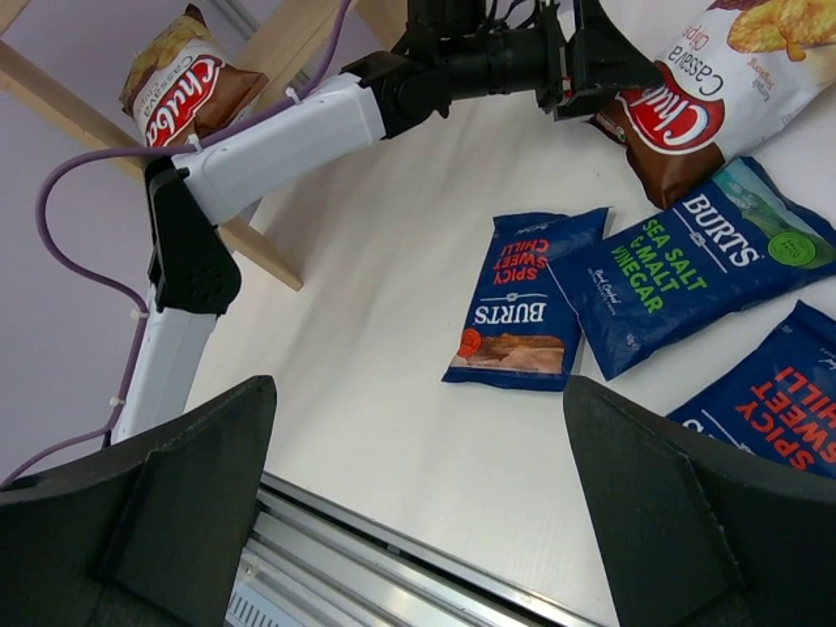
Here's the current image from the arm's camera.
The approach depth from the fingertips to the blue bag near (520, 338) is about 208mm.
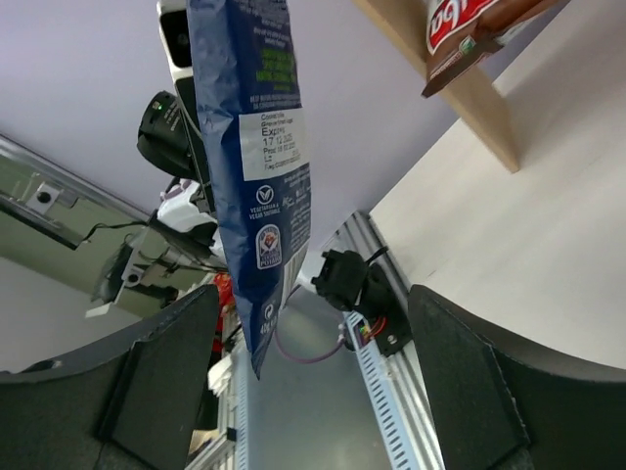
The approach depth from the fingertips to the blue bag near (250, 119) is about 41mm.
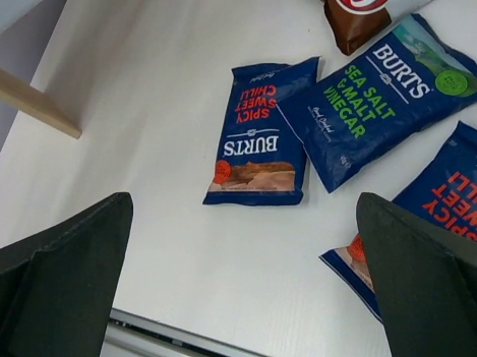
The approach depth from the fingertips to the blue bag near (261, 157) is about 214mm.
